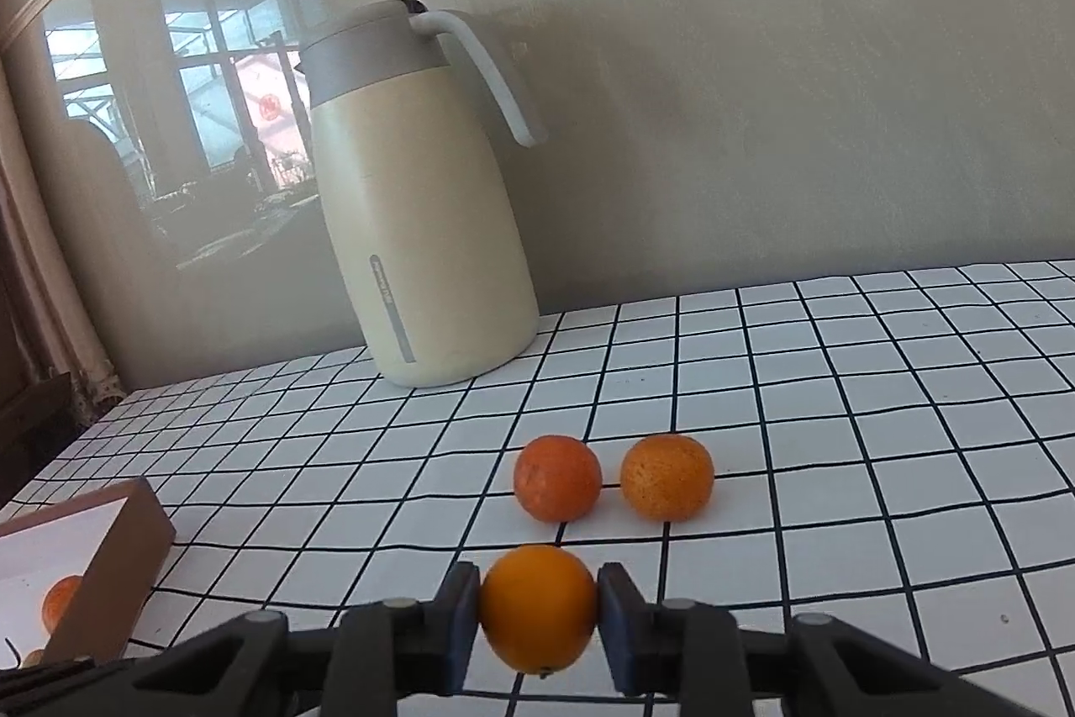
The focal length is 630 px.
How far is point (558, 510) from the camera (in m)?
0.267
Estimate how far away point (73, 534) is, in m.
0.330
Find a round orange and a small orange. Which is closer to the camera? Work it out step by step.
Round orange: pixel (555, 478), depth ≈ 26.3 cm
Small orange: pixel (537, 599), depth ≈ 12.2 cm
Comparison: 12.2 < 26.3
Answer: small orange
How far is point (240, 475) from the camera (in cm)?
40.0
